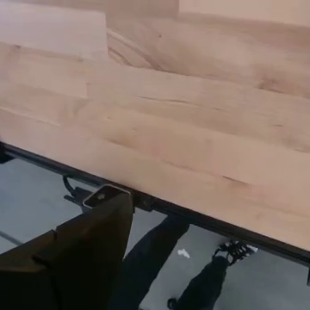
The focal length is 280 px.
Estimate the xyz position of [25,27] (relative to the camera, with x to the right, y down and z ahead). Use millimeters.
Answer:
(-145, -145, 345)

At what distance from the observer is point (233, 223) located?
295 millimetres

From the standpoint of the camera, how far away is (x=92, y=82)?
0.324m

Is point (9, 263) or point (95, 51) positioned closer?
point (9, 263)

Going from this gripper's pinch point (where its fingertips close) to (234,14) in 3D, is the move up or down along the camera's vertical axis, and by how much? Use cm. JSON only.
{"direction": "up", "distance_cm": 12.9}

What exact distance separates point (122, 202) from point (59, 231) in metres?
0.026

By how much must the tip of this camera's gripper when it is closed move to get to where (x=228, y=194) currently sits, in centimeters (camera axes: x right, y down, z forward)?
(4.9, 2.3, 17.8)

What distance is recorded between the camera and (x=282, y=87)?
213 mm

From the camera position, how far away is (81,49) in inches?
12.32

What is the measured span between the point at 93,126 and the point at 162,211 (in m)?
0.131

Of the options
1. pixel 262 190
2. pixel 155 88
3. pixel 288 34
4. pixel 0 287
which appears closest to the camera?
pixel 0 287

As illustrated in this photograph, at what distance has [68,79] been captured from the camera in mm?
343

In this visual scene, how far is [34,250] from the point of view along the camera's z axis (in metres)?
0.068

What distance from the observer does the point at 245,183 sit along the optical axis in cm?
26.8

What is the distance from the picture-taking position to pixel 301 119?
0.214 metres

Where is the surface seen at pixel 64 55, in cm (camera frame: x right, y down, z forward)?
(-9.8, -11.0, 33.0)

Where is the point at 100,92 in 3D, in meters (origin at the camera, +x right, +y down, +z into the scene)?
(-0.058, -0.069, 0.323)

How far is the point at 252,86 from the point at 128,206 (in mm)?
170

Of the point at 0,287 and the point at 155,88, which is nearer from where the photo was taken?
the point at 0,287

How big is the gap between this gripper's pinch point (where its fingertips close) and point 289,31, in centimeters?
15.9

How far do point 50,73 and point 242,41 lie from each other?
23.6 centimetres

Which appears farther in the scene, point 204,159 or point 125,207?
point 204,159

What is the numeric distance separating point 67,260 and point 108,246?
2.2 cm

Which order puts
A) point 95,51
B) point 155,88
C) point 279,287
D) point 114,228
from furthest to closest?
point 279,287
point 95,51
point 155,88
point 114,228

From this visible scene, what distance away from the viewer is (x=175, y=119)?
0.930 ft

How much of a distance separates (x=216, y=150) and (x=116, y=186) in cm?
15.2

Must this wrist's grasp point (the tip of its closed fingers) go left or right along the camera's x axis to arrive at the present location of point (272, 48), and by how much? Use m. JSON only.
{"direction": "right", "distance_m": 0.063}
